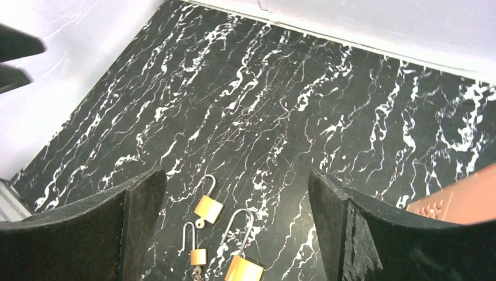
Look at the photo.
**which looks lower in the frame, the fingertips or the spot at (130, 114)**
In the frame, the fingertips appear lower than the spot at (130, 114).

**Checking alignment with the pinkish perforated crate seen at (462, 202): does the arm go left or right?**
My answer: right.

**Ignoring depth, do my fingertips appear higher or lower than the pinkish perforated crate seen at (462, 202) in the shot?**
In the shot, the fingertips appear higher than the pinkish perforated crate seen at (462, 202).

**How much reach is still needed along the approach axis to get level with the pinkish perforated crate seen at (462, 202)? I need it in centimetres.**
Still 3.1 cm.

